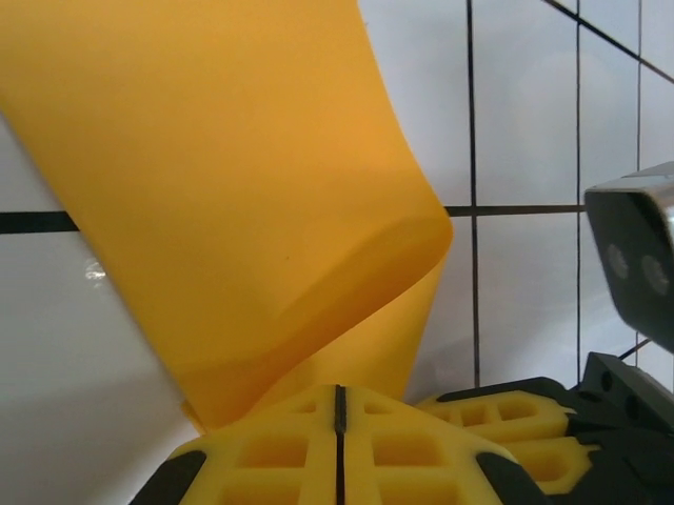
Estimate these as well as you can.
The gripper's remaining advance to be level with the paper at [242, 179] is 0.032 meters.
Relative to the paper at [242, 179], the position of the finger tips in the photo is lower.
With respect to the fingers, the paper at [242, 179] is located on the left.
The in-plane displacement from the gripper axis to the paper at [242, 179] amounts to 0.024 meters to the left and 0.043 meters up.
